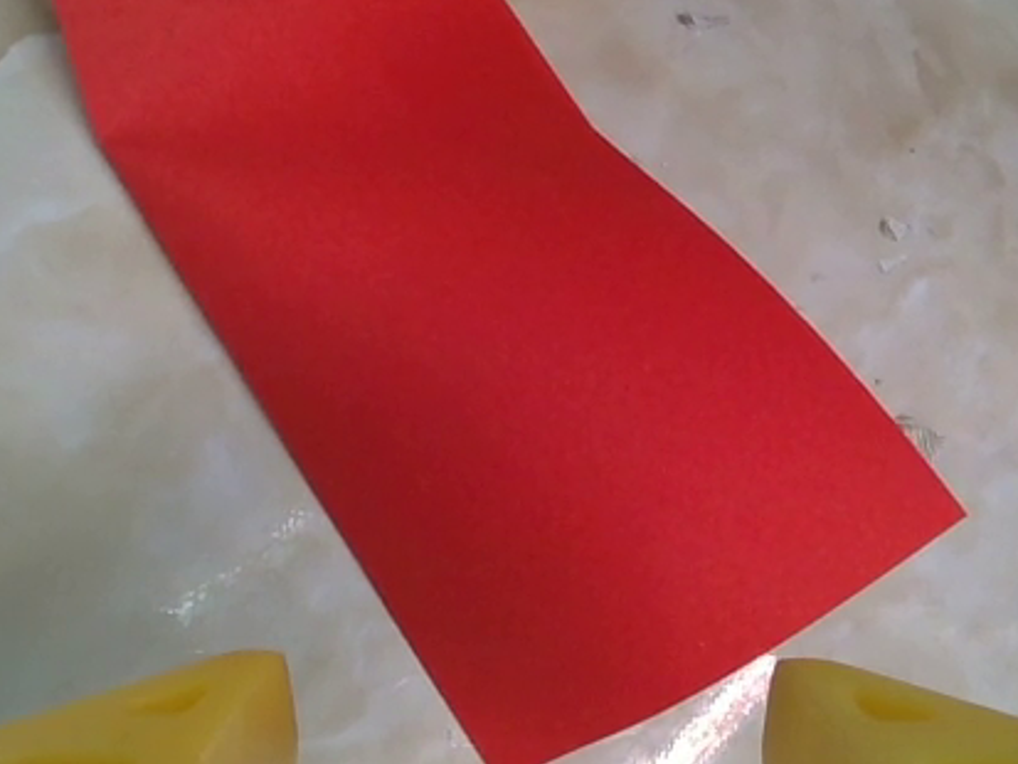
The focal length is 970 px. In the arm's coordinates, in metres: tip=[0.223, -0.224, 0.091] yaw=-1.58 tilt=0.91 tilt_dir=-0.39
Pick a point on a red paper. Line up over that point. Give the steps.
Red paper: at (602, 474)
Where the gripper would land: (324, 708)
Offset right in the image ≈ 0.051 m
Offset up in the image ≈ 0.044 m
Image right, in the arm's axes = (cos(yaw), sin(yaw)) = (cos(-1.58), sin(-1.58)) = (-0.009, -1.000)
Image up, in the arm's axes = (-sin(yaw), cos(yaw)) = (1.000, -0.009)
Move = offset right × image right + offset up × image up = 0.051 × (-0.009, -1.000) + 0.044 × (1.000, -0.009) = (0.044, -0.051) m
New position = tip + move = (0.223, -0.224) + (0.044, -0.051) = (0.267, -0.275) m
Distance to move = √(0.044² + (-0.051)²) = 0.067 m
Lined up before the move (within 0.02 m)? 0.067 ≥ 0.02, so no
